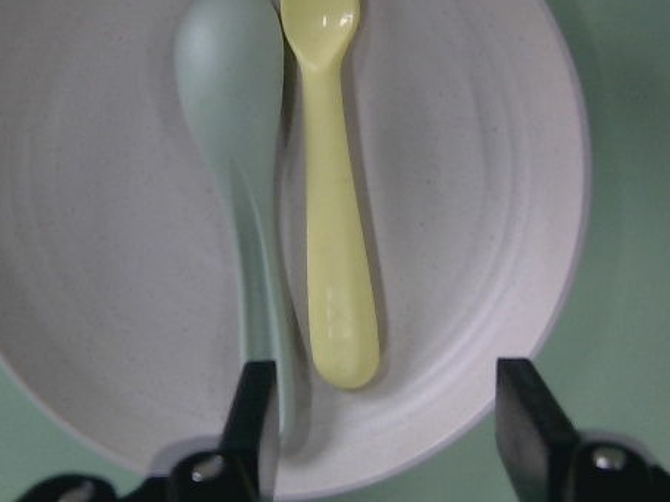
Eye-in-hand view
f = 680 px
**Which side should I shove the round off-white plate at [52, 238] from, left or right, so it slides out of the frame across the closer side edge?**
Right.

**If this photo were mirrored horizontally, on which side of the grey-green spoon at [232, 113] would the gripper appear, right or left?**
Left.

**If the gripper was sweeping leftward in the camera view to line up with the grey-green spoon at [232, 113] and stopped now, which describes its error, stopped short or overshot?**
Stopped short.

